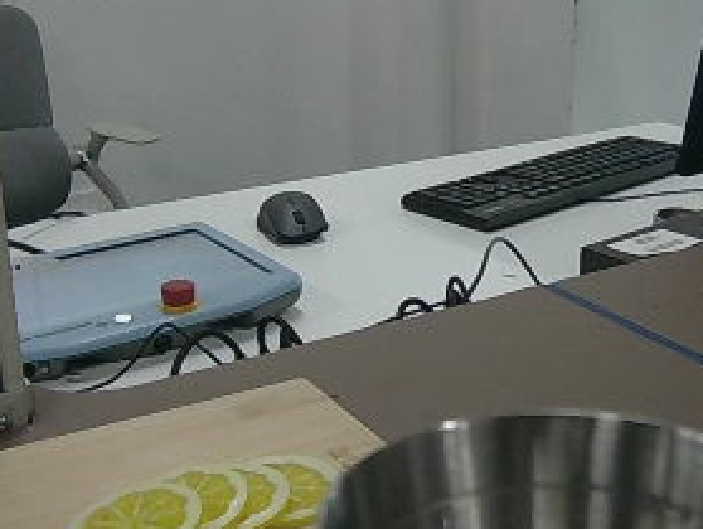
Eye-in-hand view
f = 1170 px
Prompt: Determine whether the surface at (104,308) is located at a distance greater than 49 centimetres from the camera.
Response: yes

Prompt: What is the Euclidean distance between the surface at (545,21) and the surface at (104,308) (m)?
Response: The distance is about 1.646 metres.

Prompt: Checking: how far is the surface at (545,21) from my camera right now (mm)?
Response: Depth: 2444 millimetres.

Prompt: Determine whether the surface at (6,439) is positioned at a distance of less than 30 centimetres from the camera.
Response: no

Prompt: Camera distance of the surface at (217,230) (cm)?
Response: Roughly 119.9 centimetres.

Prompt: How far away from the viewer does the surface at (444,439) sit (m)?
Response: I'd say 0.245 metres.

